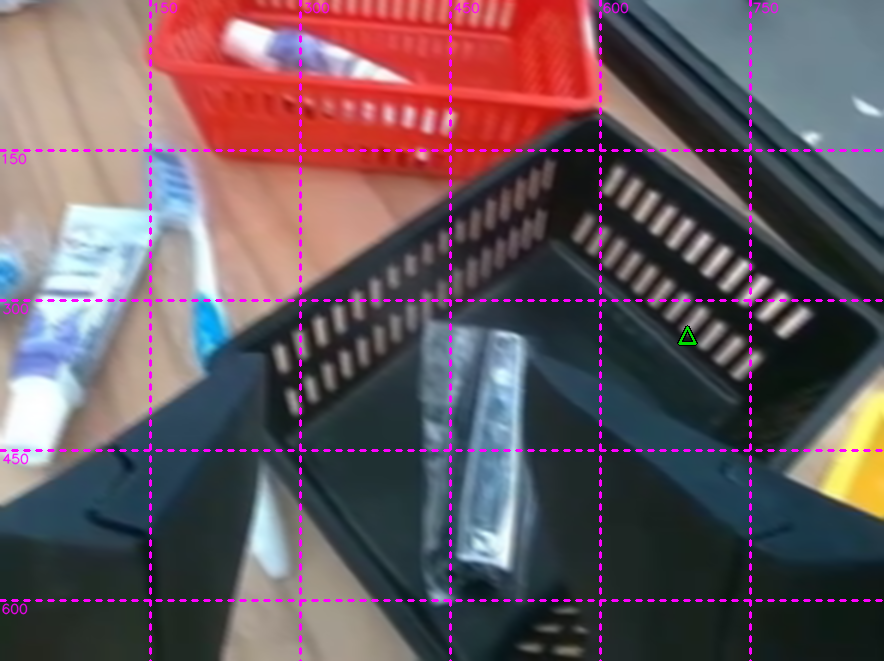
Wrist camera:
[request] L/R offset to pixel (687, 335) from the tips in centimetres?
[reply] right: 10.6 centimetres
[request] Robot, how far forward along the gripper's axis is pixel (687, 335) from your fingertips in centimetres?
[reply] approximately 12.6 centimetres
